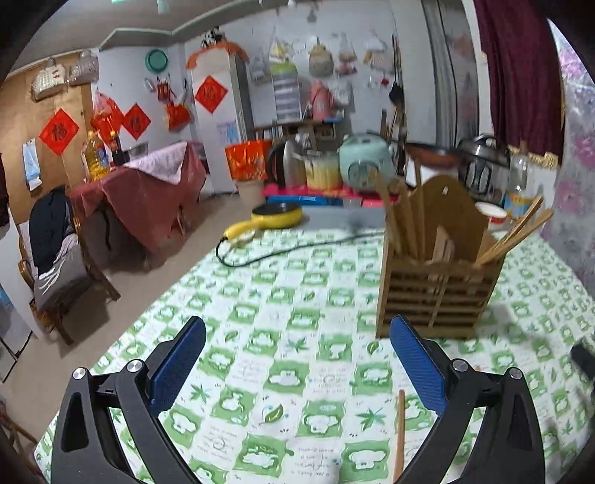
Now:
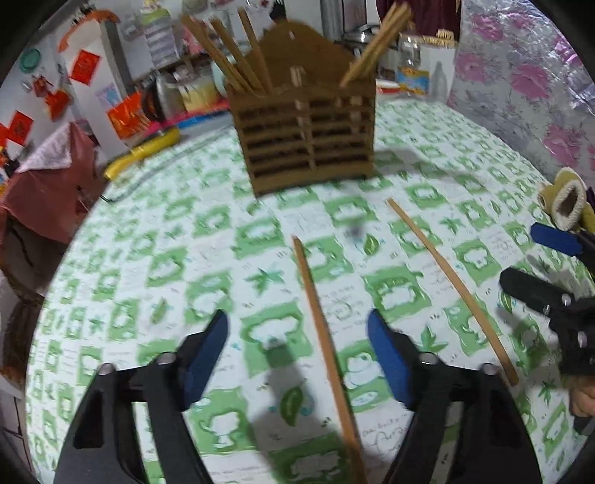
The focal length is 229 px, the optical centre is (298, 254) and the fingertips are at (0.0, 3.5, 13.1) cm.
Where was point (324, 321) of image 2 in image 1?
[402, 459]
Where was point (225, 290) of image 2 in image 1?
[338, 417]
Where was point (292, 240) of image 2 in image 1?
[399, 390]
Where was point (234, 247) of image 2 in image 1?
[351, 383]
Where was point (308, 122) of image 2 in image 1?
[442, 293]
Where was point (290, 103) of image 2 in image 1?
[434, 275]
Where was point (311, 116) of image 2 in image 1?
[445, 289]
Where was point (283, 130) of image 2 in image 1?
[420, 295]
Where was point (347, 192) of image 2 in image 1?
[448, 352]
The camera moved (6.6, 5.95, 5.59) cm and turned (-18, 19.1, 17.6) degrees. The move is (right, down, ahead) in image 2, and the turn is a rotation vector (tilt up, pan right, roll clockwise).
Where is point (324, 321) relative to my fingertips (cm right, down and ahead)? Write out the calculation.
Match in image 1: (402, 459)
Lens distortion: too large to triangulate
Depth by eye ≈ 15.0 cm
Right of the camera ≈ 1.7 cm
Down from the camera ≈ 4.6 cm
Offset = (right, down, depth) − fingertips = (1.7, 4.6, 15.0) − (0.0, 3.5, 13.1) = (1.7, 1.1, 1.9) cm
Between the fingers? no
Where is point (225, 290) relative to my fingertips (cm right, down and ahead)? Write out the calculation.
Match in image 1: (338, 417)
Lens distortion: too large to triangulate
Depth by eye ≈ 17.4 cm
Right of the camera ≈ -5.8 cm
Down from the camera ≈ 2.9 cm
Offset = (right, down, depth) − fingertips = (-5.8, 2.9, 17.4) − (0.0, 3.5, 13.1) = (-5.8, -0.6, 4.3) cm
Between the fingers? no
